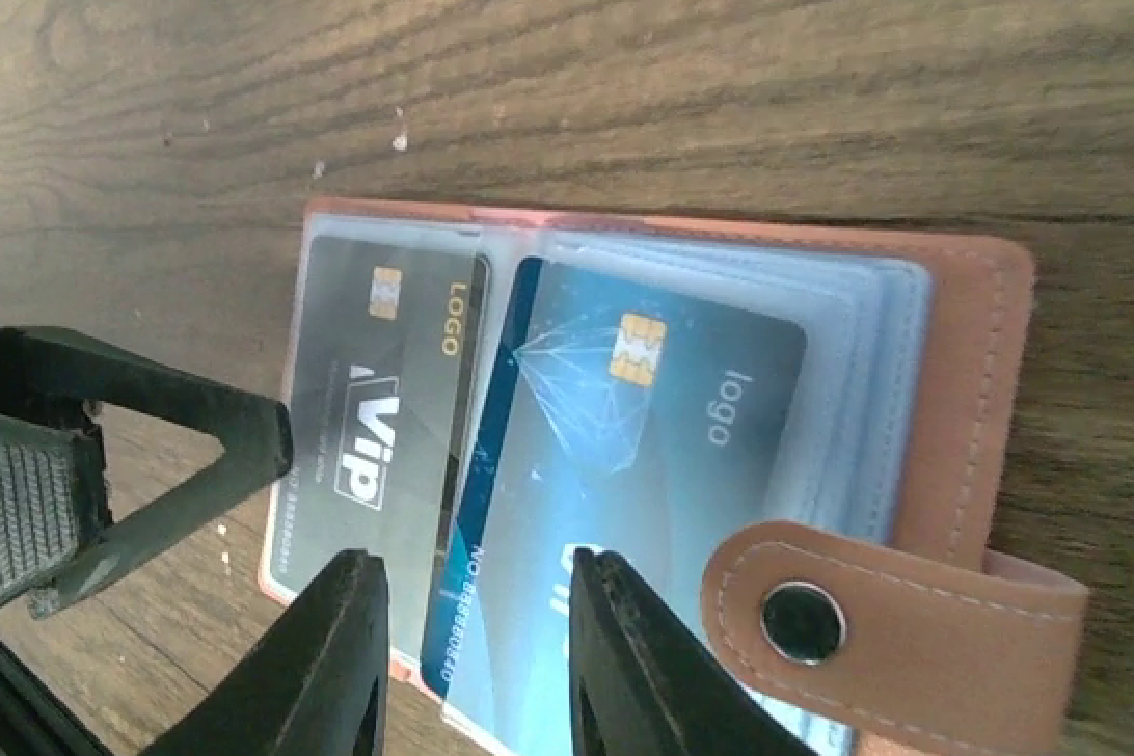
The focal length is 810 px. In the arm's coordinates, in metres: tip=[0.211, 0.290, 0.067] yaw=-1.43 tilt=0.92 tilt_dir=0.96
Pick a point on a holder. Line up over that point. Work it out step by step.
Holder: at (968, 372)
Spot straight below the gripper: (675, 558)
Error right in the image ≈ 0.040 m
Error up in the image ≈ 0.028 m
Image right, in the arm's axes = (cos(yaw), sin(yaw)) = (cos(-1.43), sin(-1.43)) = (0.140, -0.990)
Image up, in the arm's axes = (-sin(yaw), cos(yaw)) = (0.990, 0.140)
Move = error right · image right + error up · image up = 0.040 · (0.140, -0.990) + 0.028 · (0.990, 0.140) = (0.033, -0.036) m
Goal = tip + move = (0.211, 0.290) + (0.033, -0.036) = (0.244, 0.254) m
Distance to move = √(0.033² + (-0.036)²) = 0.049 m
Lined up before the move (within 0.02 m)? 0.049 ≥ 0.02, so no
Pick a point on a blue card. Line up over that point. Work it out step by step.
Blue card: at (680, 414)
Spot straight below the gripper: (675, 558)
Error right in the image ≈ 0.002 m
Error up in the image ≈ 0.022 m
Image right, in the arm's axes = (cos(yaw), sin(yaw)) = (cos(-1.43), sin(-1.43)) = (0.140, -0.990)
Image up, in the arm's axes = (-sin(yaw), cos(yaw)) = (0.990, 0.140)
Move = error right · image right + error up · image up = 0.002 · (0.140, -0.990) + 0.022 · (0.990, 0.140) = (0.022, 0.001) m
Goal = tip + move = (0.211, 0.290) + (0.022, 0.001) = (0.233, 0.291) m
Distance to move = √(0.022² + 0.001²) = 0.022 m
Lined up before the move (within 0.02 m)? 0.022 ≥ 0.02, so no
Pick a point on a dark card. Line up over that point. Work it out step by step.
Dark card: at (376, 406)
Spot straight below the gripper: (675, 558)
Error right in the image ≈ -0.073 m
Error up in the image ≈ 0.025 m
Image right, in the arm's axes = (cos(yaw), sin(yaw)) = (cos(-1.43), sin(-1.43)) = (0.140, -0.990)
Image up, in the arm's axes = (-sin(yaw), cos(yaw)) = (0.990, 0.140)
Move = error right · image right + error up · image up = -0.073 · (0.140, -0.990) + 0.025 · (0.990, 0.140) = (0.015, 0.076) m
Goal = tip + move = (0.211, 0.290) + (0.015, 0.076) = (0.226, 0.366) m
Distance to move = √(0.015² + 0.076²) = 0.077 m
Lined up before the move (within 0.02 m)? 0.077 ≥ 0.02, so no
